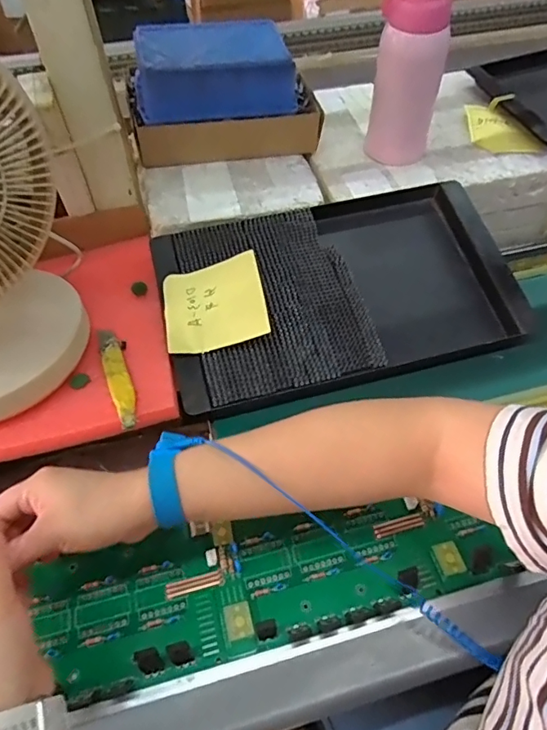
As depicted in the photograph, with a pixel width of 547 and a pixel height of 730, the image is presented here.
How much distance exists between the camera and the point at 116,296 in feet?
1.78

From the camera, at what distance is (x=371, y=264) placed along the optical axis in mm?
569

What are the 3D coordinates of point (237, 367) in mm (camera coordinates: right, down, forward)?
(-35, 2, 481)

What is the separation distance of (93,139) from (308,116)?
26.4cm

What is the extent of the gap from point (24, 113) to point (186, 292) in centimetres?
20.3

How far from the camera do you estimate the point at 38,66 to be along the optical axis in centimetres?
47.6

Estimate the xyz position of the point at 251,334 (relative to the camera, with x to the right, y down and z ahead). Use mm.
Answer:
(-21, -30, 477)

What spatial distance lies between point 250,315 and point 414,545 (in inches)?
10.09

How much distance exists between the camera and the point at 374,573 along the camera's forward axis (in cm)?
40.3

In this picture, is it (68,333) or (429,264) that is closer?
(68,333)

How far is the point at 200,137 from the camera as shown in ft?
2.05

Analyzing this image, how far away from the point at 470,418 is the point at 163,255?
1.205 feet

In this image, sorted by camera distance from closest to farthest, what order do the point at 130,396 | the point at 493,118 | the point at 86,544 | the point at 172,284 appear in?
the point at 86,544
the point at 130,396
the point at 172,284
the point at 493,118

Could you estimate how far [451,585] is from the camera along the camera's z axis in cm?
39.5

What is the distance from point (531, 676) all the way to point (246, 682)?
19.2 cm

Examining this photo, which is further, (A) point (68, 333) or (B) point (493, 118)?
(B) point (493, 118)

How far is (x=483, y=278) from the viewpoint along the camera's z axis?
0.55 metres

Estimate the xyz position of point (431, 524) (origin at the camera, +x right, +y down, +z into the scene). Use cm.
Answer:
(13.6, 13.8, 42.4)

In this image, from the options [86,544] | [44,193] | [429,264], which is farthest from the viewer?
[429,264]

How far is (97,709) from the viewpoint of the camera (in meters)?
0.34

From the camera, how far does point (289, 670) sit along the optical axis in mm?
355

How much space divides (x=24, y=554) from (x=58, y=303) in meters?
0.27

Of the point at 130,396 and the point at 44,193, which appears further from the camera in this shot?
the point at 130,396
